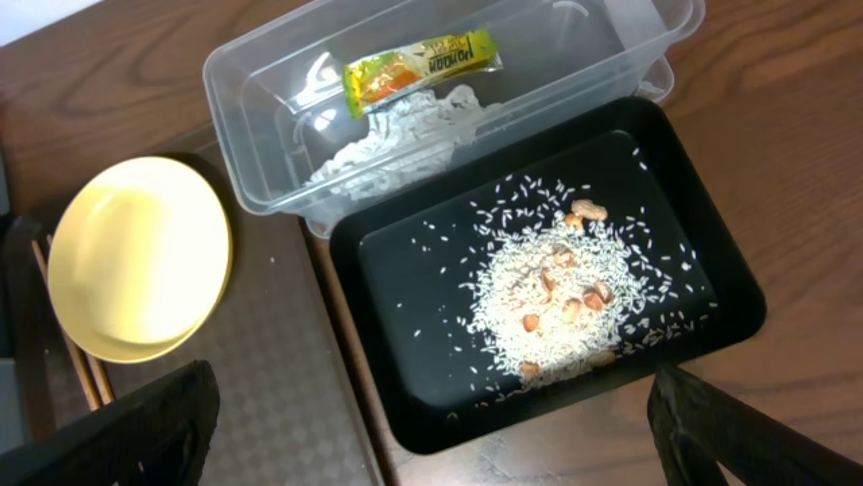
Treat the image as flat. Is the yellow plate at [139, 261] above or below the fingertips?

In the image, the yellow plate at [139, 261] is above the fingertips.

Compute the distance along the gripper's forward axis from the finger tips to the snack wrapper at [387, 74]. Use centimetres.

31.9cm from the fingertips.

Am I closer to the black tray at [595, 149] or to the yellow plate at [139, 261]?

The black tray is nearest.

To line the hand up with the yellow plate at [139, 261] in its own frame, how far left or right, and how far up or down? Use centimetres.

Move the gripper 27.5cm to the left and 11.7cm down.

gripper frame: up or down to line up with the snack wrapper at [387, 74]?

The gripper should go up.

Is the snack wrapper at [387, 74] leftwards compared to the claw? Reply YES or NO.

YES

